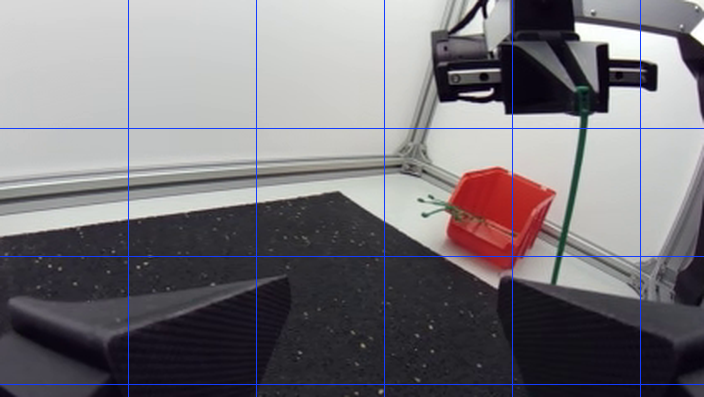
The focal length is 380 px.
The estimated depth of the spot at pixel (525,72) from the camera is 212 millimeters.
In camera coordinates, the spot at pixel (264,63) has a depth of 624 millimeters.
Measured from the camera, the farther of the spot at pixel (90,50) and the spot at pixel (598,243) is the spot at pixel (598,243).
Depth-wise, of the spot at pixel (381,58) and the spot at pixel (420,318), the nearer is the spot at pixel (420,318).
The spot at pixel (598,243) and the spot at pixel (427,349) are 601 millimeters apart.
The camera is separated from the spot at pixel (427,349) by 362 millimeters.
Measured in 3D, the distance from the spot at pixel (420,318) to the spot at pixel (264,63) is 488 millimeters.
